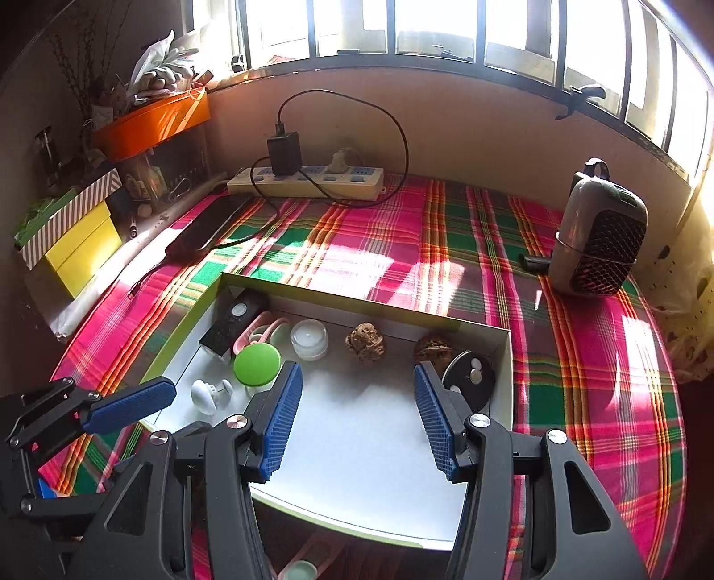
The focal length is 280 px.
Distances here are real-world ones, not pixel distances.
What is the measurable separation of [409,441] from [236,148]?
602mm

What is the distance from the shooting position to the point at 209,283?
0.265 meters

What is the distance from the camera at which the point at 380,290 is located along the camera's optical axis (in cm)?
25.0

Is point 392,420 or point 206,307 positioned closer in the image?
point 392,420

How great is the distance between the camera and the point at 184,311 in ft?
0.789

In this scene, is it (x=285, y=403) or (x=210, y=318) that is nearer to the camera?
(x=285, y=403)

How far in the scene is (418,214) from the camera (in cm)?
34.7

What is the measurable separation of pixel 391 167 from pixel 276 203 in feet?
0.698

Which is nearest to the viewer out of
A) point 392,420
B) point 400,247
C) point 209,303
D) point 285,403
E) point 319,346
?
point 285,403

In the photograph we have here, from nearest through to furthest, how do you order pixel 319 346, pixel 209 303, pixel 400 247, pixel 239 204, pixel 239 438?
pixel 239 438
pixel 319 346
pixel 209 303
pixel 400 247
pixel 239 204

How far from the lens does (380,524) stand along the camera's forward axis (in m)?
0.121

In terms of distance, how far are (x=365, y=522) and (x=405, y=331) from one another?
137mm

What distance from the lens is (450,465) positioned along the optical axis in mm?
65

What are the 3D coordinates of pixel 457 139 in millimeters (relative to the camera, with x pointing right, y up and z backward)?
(169, 263, -375)

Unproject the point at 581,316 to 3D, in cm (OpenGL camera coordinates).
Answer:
(24.2, -1.8, -21.9)

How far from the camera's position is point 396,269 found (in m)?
0.271

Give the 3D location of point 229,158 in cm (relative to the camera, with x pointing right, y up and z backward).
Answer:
(-27.8, 31.3, -50.5)

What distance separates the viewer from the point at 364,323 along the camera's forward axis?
0.190 meters

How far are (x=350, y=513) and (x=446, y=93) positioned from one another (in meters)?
0.510

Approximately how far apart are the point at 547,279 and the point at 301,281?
273mm

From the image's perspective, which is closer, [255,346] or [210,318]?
[255,346]

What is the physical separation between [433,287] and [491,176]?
29.8cm

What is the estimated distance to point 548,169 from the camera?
1.123ft
